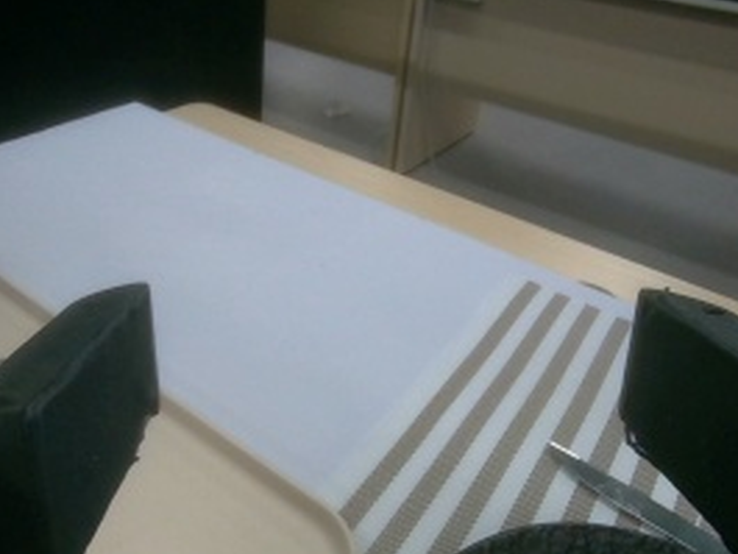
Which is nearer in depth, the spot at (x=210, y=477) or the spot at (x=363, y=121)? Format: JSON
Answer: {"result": "spot at (x=210, y=477)"}
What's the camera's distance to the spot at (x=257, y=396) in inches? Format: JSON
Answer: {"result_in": 13.8}
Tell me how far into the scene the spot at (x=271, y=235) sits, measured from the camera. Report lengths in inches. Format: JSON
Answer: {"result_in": 19.2}
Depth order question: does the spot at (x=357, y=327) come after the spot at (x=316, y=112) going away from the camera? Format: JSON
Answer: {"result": false}
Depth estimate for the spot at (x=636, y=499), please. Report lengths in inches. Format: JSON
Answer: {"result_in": 12.5}
